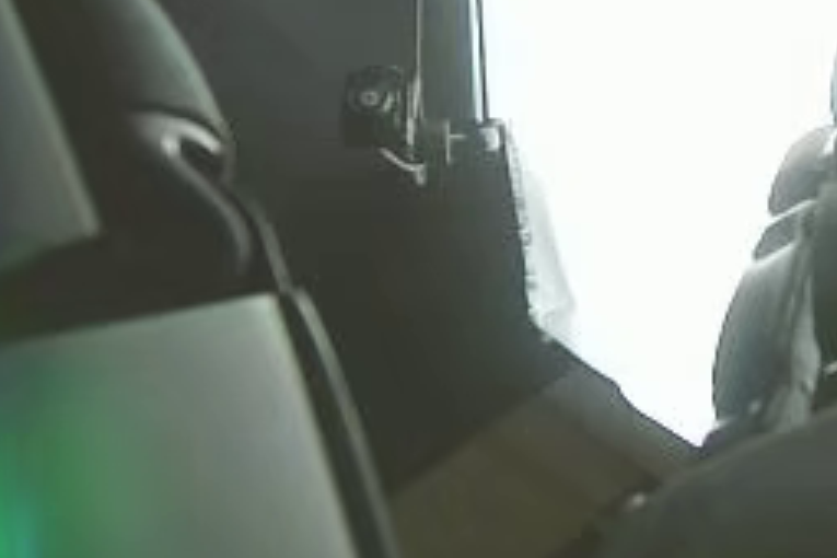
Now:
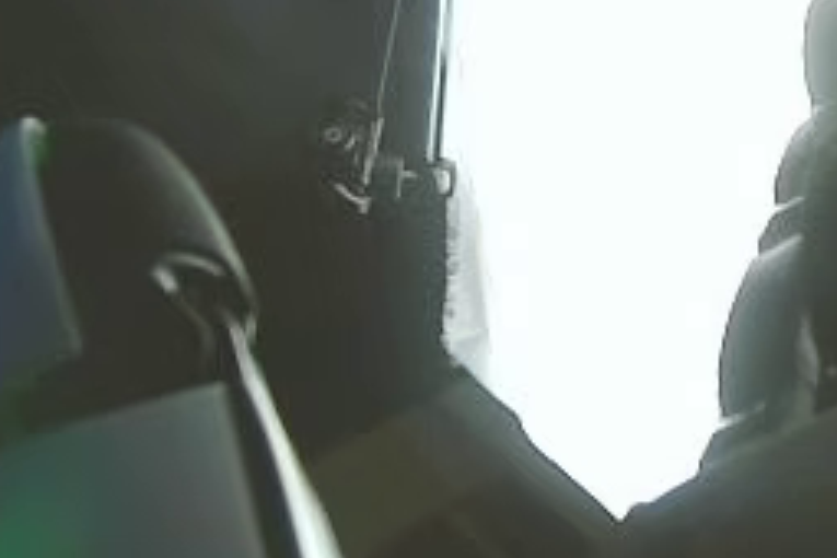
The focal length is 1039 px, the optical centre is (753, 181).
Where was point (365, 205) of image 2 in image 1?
[420, 173]
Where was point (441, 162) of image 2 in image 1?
[489, 121]
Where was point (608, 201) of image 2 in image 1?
[657, 132]
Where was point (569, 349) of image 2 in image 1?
[648, 299]
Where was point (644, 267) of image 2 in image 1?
[704, 194]
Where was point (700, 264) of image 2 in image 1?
[756, 177]
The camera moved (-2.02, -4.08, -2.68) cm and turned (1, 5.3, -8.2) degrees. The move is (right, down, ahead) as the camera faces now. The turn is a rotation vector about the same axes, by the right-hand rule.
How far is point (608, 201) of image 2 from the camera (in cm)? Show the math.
In image 1: (657, 132)
Lens distortion: small
With the camera's turn undone = (657, 132) rotated by (-1, -5.3, 8.2) degrees = (566, 129)
Parallax in y = 129 − 201 = -72 px
Pixels from centre = 129 − 181 = -52 px
Depth = (focal length × move down − pixels from centre × move ahead) / parallax = (1039 × (-4.08) − (-52) × (-2.68)) / (-72) = (-4239.12 − 139.36) / (-72) = -4378.48 / (-72) = 60.8 cm
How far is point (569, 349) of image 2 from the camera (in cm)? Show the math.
In image 1: (648, 299)
Lens distortion: small
With the camera's turn undone = (648, 299) rotated by (-1, -5.3, 8.2) degrees = (532, 296)
Parallax in y = 296 − 349 = -53 px
Pixels from centre = 296 − 181 = 115 px
Depth = (focal length × move down − pixels from centre × move ahead) / parallax = (1039 × (-4.08) − 115 × (-2.68)) / (-53) = (-4239.12 − (-308.2)) / (-53) = -3930.92 / (-53) = 74.2 cm
